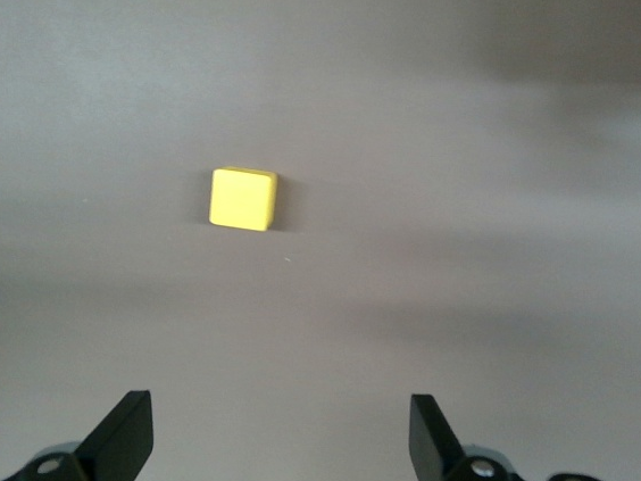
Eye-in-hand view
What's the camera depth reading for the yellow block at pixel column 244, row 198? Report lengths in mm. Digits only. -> 384
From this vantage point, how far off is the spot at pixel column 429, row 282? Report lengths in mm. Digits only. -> 451
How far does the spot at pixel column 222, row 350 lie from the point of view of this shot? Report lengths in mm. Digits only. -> 469
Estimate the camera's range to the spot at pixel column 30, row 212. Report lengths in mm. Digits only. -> 439
